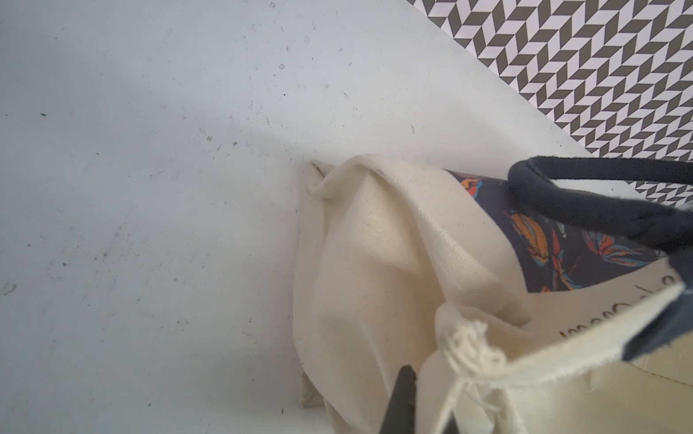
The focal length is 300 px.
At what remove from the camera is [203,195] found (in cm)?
22.9

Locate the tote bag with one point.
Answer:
(381, 255)

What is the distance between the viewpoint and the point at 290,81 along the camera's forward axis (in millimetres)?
317

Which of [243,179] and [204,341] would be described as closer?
[204,341]

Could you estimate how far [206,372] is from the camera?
18.1 cm

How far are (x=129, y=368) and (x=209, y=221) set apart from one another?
0.093m

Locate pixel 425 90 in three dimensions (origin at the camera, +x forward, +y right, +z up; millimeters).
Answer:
(412, 110, 160)

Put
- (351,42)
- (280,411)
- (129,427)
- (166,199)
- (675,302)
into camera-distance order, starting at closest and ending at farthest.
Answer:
(675,302), (129,427), (280,411), (166,199), (351,42)

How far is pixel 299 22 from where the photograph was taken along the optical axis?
13.75 inches

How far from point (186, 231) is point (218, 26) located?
0.194 m

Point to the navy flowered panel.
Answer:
(542, 246)

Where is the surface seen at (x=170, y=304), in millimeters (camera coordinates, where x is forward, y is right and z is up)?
(190, -105, -50)

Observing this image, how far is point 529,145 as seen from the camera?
1.612 ft

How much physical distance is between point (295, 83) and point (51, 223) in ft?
0.716

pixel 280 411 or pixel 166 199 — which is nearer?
pixel 280 411

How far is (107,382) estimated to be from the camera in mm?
163

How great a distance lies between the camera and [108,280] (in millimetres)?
183

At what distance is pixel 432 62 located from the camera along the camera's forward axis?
0.434 meters

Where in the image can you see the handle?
(634,219)

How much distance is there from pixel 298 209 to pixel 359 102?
0.159 meters
